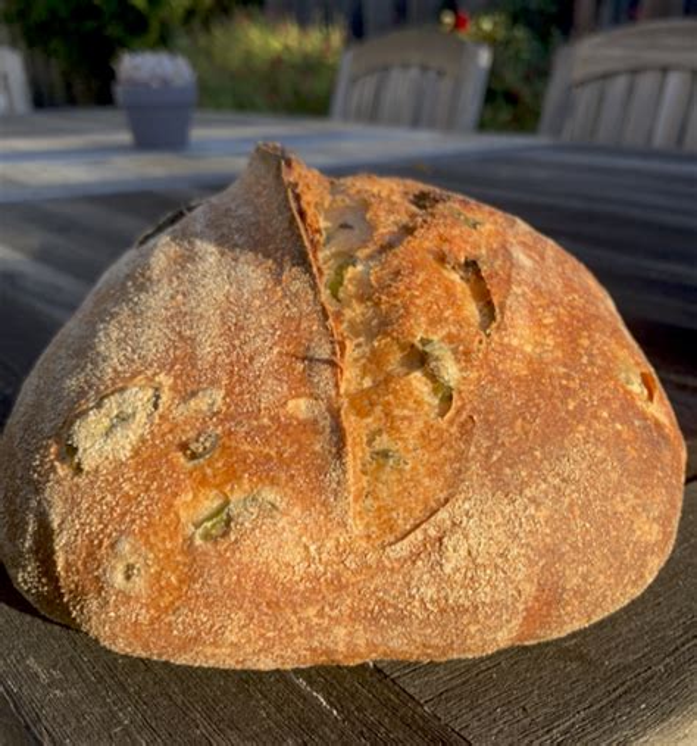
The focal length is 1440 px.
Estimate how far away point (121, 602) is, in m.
1.058
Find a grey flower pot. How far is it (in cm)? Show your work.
Position in the image: (158, 114)
Opposite edges: (113, 94), (188, 128)
Apparent span = √((188 − 113)² + (128 − 94)²) = 82 px
Actual span ≈ 12.0 cm
Depth = focal length × actual span ÷ apparent span = 1440 × 12.0 ÷ 82 = 210.7 cm
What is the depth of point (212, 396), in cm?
108.0
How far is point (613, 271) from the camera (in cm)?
149.7
